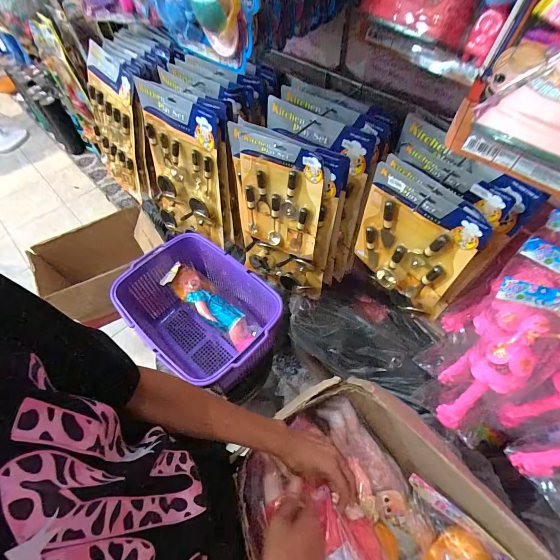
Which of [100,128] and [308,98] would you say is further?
[100,128]

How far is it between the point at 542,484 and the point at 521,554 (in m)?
0.159

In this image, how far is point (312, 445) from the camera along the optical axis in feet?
1.708

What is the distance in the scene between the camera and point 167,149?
0.906 meters

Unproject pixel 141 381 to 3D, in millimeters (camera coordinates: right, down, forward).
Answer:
(-194, 142, 436)

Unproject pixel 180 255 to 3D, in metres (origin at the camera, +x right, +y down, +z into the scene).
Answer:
(-0.287, -0.070, 0.901)

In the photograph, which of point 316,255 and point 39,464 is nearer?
point 39,464

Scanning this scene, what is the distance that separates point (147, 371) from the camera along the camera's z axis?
44.9cm

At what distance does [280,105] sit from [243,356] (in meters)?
0.574

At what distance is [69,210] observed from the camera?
2414 millimetres

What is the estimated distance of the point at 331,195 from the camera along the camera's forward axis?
655 mm

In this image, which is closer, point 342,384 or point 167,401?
point 167,401

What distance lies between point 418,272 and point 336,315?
480mm

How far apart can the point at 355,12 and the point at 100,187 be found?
2414mm

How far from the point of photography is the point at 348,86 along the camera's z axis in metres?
0.700

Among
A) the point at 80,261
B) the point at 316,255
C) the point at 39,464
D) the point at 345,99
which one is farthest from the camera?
the point at 80,261

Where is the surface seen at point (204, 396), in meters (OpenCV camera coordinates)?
(-0.116, 0.179, 0.477)

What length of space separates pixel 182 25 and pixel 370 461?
860mm

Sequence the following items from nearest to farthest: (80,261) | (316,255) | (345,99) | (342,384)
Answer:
(342,384) → (345,99) → (316,255) → (80,261)

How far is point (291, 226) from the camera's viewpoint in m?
0.756

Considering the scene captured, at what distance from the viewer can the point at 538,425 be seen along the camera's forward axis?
65.0 centimetres

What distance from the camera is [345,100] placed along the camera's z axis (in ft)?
2.278

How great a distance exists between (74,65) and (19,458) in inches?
63.78
